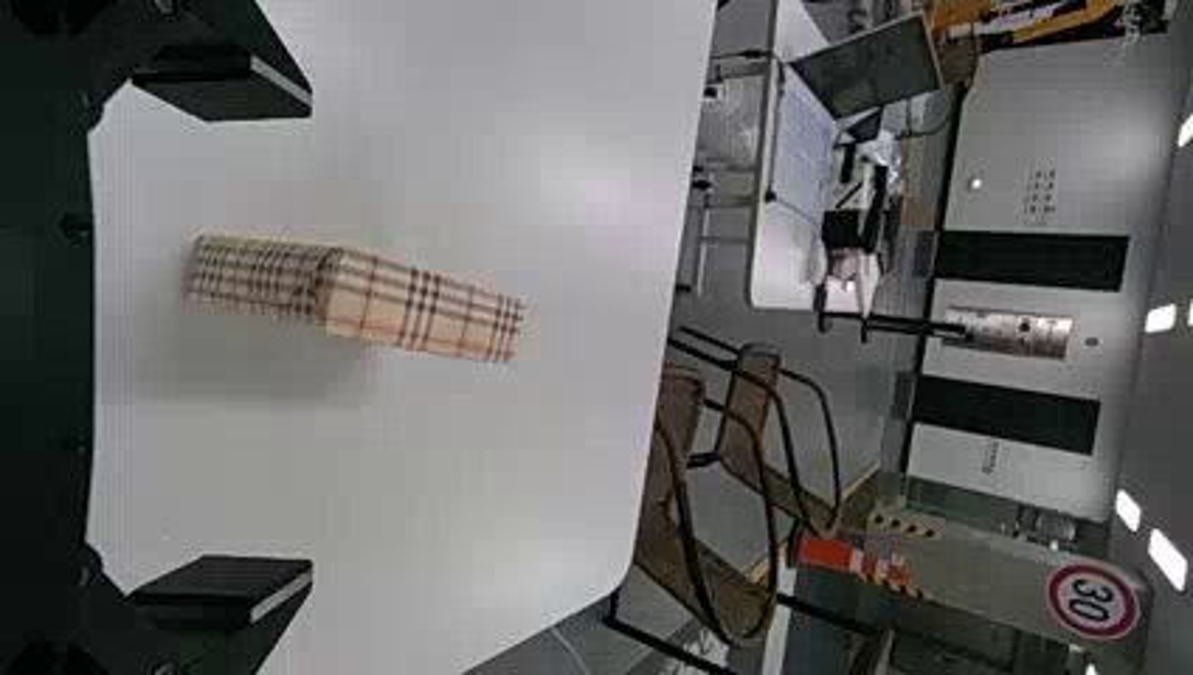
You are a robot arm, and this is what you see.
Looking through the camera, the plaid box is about 24.4 centimetres away.
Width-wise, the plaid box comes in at 3.0 centimetres.
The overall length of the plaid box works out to 14.6 centimetres.
